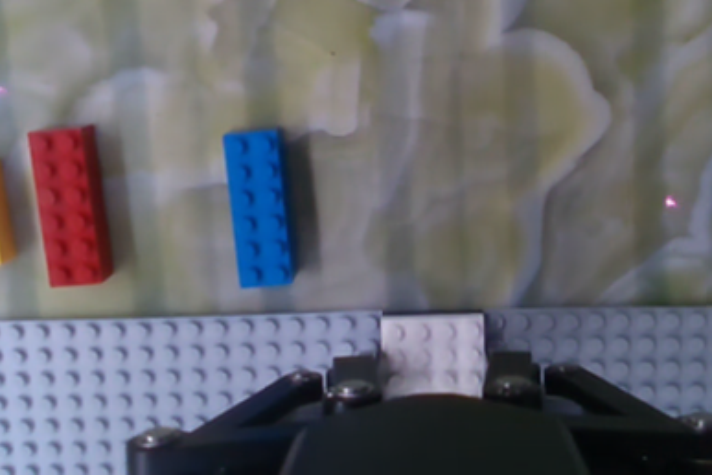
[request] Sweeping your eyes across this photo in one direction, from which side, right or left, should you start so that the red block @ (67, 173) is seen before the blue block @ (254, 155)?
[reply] left
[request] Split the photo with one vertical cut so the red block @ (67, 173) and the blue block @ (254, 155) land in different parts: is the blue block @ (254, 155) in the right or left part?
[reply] right
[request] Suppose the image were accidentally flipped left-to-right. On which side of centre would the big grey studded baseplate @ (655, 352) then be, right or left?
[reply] left
